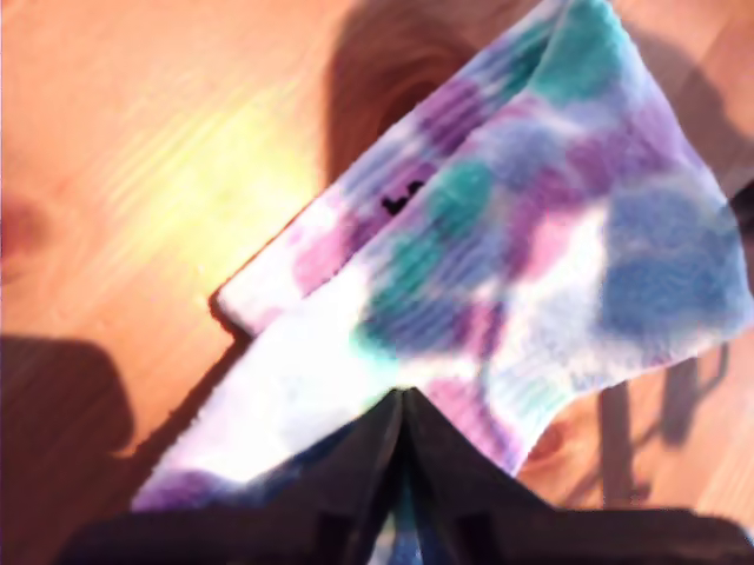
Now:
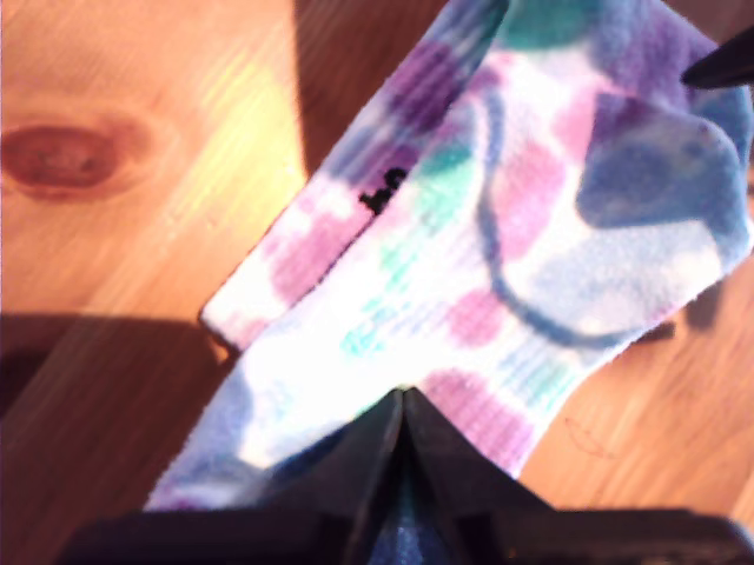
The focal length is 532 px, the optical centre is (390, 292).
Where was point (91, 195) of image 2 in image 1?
out of view
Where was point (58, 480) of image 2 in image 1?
out of view
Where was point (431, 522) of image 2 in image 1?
on the gripper
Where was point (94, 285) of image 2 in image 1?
out of view
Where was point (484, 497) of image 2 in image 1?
on the gripper
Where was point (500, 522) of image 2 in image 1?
on the gripper
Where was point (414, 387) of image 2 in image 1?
moved
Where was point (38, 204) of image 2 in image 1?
out of view
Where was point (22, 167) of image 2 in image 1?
out of view
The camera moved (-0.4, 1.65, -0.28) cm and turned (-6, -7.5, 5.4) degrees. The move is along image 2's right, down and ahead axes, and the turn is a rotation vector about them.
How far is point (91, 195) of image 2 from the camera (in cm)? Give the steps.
Match in image 1: out of view, so can't triangulate
Depth by eye ≈ 11.7 cm
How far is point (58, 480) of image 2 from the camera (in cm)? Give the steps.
Match in image 1: out of view, so can't triangulate
Depth by eye ≈ 11.9 cm
